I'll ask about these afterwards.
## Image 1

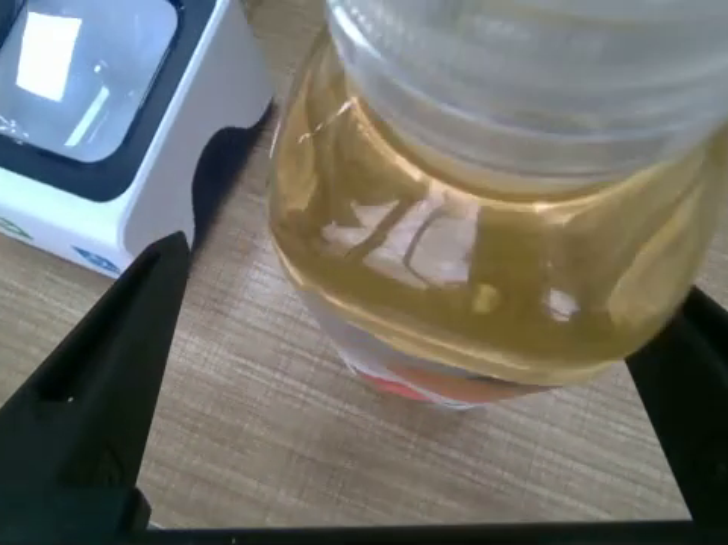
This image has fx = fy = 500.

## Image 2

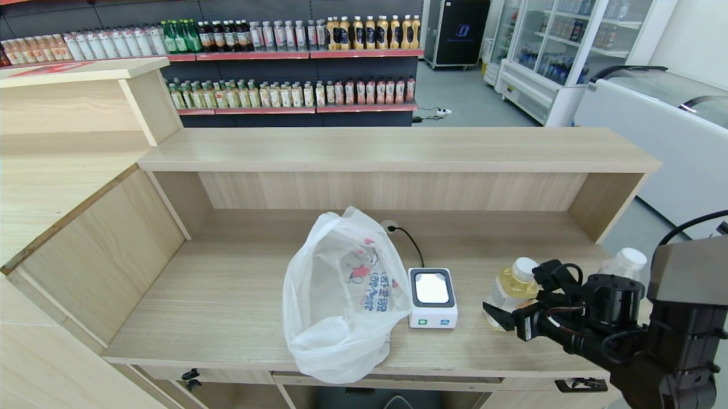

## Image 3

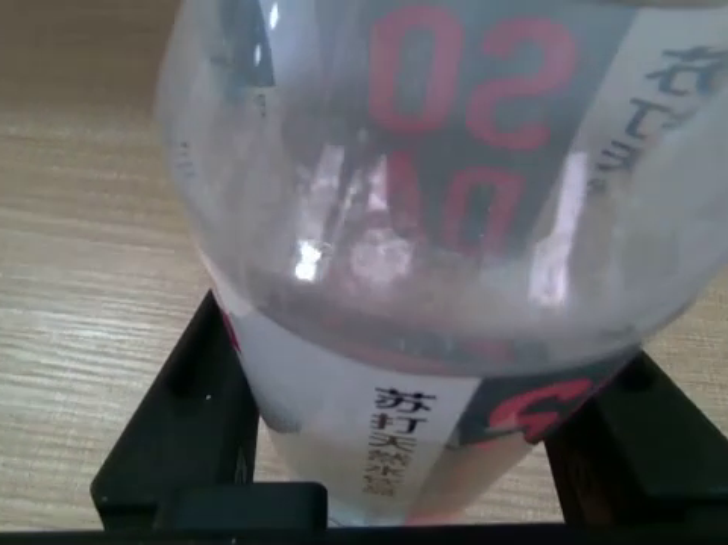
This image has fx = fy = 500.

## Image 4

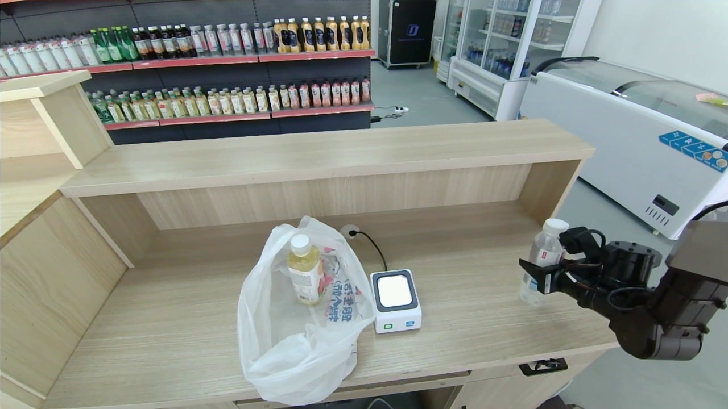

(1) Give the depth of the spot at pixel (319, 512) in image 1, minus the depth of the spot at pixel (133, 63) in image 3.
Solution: -96 millimetres
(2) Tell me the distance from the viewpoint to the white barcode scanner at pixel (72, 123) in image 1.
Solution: 171 millimetres
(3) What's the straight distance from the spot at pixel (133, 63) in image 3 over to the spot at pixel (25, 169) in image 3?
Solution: 87 millimetres
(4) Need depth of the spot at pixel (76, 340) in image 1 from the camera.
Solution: 80 millimetres
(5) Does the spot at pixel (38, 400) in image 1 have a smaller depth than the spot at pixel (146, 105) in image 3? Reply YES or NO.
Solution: YES
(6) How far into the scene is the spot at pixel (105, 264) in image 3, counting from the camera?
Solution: 226 millimetres
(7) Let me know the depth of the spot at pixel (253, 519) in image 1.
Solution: 184 millimetres
